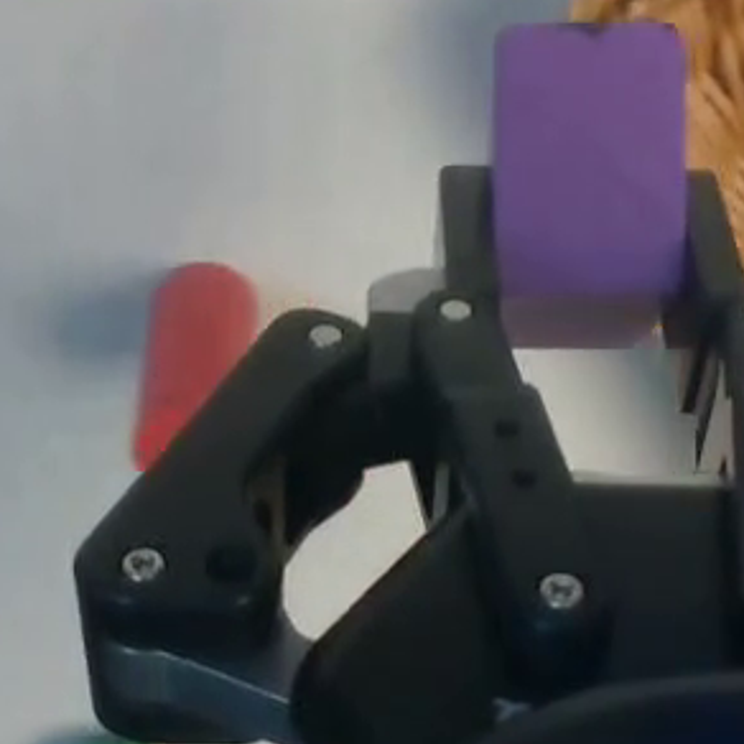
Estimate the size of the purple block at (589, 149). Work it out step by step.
Actual span ≈ 4.2 cm
Opposite edges: (589, 26), (589, 342)
Span in the image = 342 - 26 = 316 px
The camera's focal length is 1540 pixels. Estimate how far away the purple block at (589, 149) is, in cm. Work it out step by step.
Depth = focal length × actual span / span in the image = 1540 × 4.2 / 316 = 20.5 cm
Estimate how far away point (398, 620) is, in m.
0.142
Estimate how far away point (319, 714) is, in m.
0.138
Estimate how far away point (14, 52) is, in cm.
36.4
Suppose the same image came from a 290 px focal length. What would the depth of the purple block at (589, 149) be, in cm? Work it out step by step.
Depth = focal length × actual span / span in the image = 290 × 4.2 / 316 = 3.9 cm
